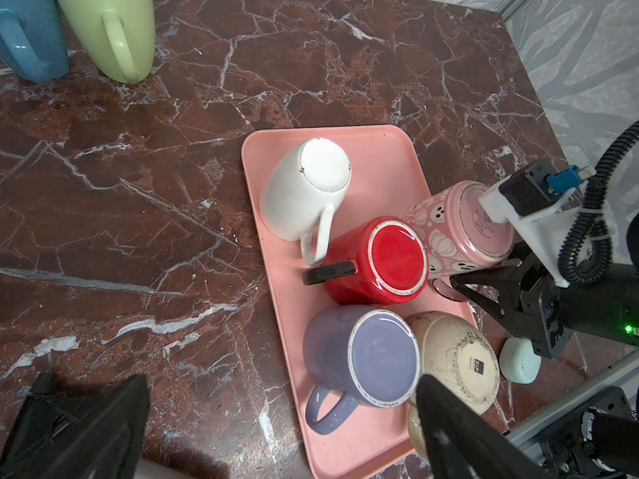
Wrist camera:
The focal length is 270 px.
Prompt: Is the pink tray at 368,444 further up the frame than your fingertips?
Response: no

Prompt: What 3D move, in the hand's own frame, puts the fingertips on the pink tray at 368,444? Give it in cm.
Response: 9.3 centimeters right, 23.3 centimeters down, 10.6 centimeters forward

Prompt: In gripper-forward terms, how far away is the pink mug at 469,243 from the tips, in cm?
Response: 16.3 centimeters

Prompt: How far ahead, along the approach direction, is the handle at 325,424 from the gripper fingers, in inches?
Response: 3.1 inches

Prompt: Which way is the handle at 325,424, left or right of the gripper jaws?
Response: right

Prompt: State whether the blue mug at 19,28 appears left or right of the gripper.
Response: left

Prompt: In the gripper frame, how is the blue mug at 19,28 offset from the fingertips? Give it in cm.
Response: 20.6 centimeters left, 13.1 centimeters up, 19.9 centimeters forward

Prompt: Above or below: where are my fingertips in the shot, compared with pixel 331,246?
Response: below

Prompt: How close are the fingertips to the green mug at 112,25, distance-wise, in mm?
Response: 298 millimeters

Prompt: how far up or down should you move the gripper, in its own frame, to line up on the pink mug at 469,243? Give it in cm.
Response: 3.1 centimeters down

